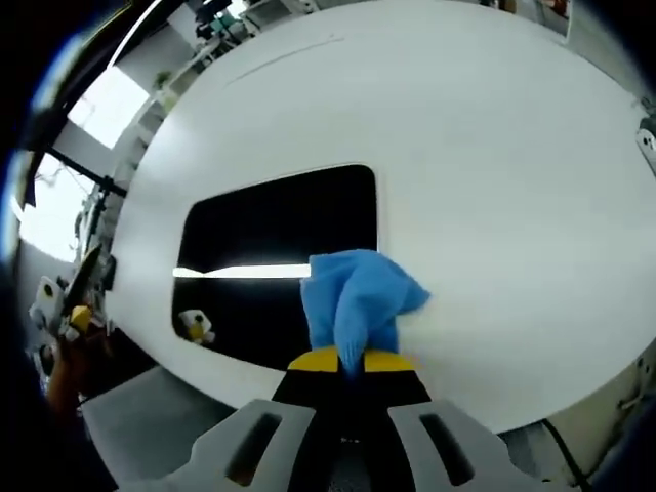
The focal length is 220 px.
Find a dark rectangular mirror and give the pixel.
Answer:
(271,230)

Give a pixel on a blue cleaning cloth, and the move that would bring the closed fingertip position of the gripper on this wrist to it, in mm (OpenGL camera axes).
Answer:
(356,295), offset (-3, 33, 24)

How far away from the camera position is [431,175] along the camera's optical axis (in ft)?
0.48

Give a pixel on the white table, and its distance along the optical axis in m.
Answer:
[492,185], 0.130 m

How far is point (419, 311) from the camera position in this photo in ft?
0.41

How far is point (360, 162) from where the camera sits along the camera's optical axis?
167 millimetres

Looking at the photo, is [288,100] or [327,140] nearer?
[327,140]

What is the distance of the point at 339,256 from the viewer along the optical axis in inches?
5.06

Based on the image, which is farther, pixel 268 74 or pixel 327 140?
pixel 268 74

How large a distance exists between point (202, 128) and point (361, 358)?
1.456ft

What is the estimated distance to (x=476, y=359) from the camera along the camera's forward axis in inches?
4.15

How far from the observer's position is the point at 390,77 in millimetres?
191

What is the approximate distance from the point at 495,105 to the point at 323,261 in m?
0.24

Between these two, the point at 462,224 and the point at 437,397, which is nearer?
the point at 437,397

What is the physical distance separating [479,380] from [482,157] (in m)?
0.17

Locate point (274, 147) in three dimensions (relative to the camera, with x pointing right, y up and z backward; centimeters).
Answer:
(-7.0, 11.1, -20.6)

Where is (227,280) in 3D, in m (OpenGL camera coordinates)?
(-0.100, -0.026, -0.172)

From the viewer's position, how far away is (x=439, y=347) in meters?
0.12

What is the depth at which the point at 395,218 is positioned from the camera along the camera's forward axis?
14.6 cm

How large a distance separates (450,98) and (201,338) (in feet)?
1.14
